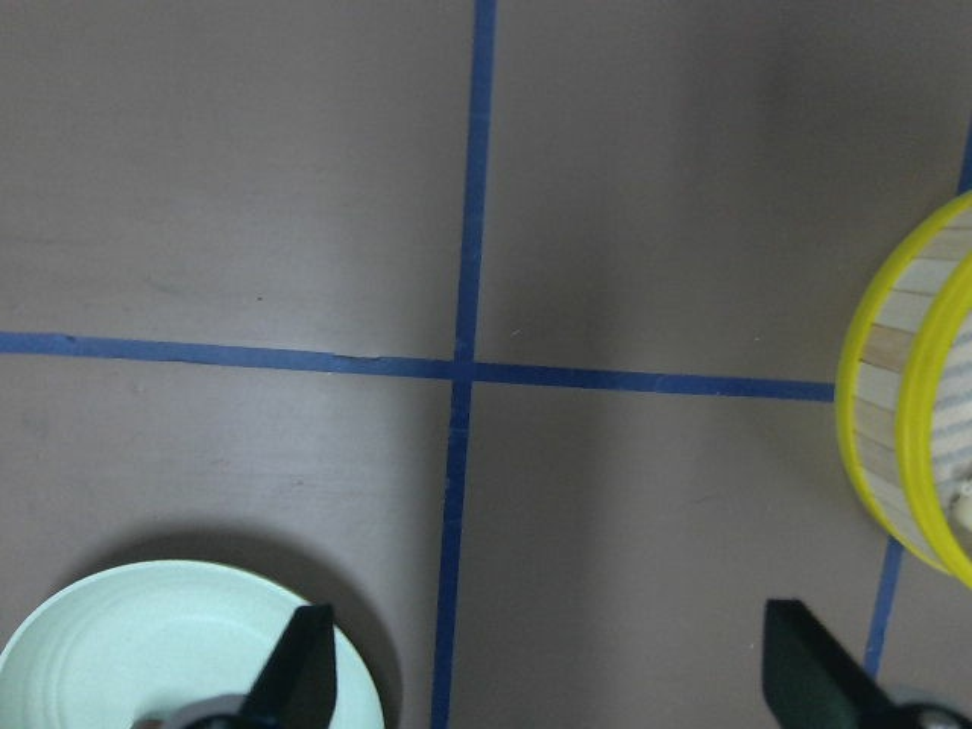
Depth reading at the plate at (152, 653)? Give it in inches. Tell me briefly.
The plate at (152, 653) sits about 14.6 in away.
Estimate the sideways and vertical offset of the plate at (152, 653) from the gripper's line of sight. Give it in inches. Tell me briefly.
Move the gripper 7.5 in left and 4.6 in down.
